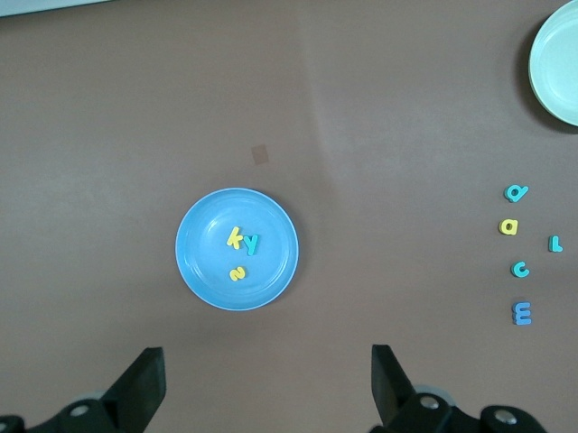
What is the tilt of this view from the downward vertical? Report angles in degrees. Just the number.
4

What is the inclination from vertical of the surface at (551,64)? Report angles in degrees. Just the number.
89

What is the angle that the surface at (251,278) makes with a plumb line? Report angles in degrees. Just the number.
88

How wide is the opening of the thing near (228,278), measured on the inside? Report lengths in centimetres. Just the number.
18.5

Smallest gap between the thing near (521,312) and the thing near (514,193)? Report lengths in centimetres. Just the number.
16.2

